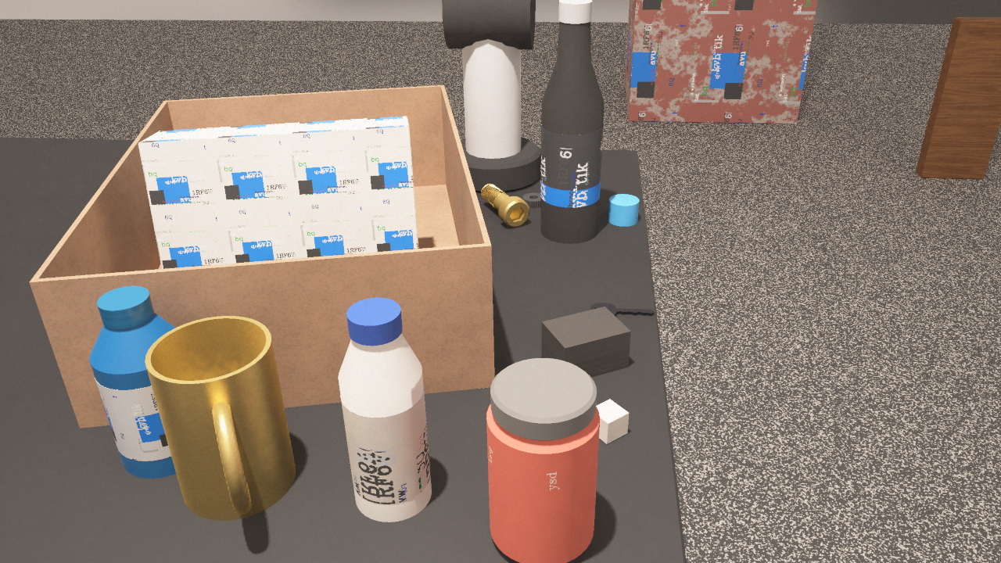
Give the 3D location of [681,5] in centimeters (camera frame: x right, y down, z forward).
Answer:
(68.4, -104.5, 306.5)

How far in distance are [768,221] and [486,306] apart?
6.788 ft

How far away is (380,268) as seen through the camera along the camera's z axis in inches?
21.76

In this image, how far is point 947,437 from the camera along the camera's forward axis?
62.89 inches

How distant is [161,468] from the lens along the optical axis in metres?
0.532

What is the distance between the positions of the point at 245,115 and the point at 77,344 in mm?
402

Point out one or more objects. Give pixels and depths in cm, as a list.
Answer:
- bottle [131,380]: 49.6 cm

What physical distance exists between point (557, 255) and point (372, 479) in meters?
0.374

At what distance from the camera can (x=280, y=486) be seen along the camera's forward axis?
51.3 centimetres

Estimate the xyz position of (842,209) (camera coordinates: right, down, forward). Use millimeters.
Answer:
(1068, -223, 2531)

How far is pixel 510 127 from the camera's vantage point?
927 millimetres

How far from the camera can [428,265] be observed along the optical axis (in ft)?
1.827

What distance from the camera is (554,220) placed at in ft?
2.674

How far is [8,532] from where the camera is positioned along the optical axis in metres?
0.495

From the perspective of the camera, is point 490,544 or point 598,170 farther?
point 598,170

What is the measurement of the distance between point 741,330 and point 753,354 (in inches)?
4.01

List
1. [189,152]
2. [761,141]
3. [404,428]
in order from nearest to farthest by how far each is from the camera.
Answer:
[404,428] < [189,152] < [761,141]

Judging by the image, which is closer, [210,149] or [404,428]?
[404,428]
